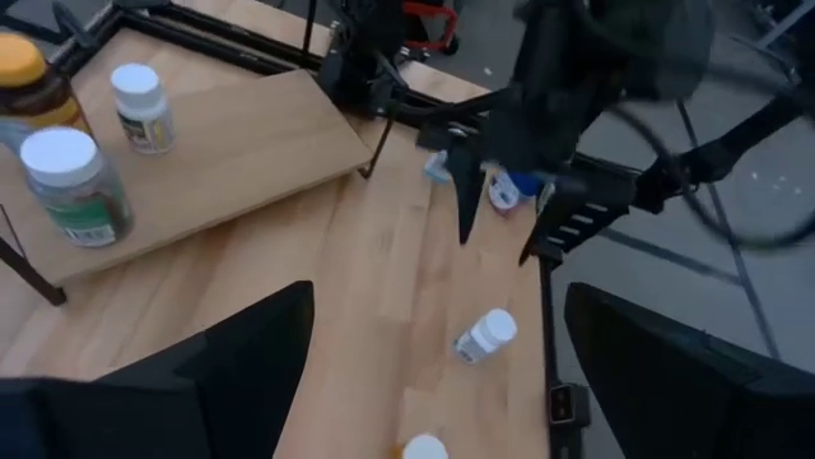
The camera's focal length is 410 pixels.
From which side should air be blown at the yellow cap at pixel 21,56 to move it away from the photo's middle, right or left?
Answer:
right
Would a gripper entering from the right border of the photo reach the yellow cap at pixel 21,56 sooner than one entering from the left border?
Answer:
no
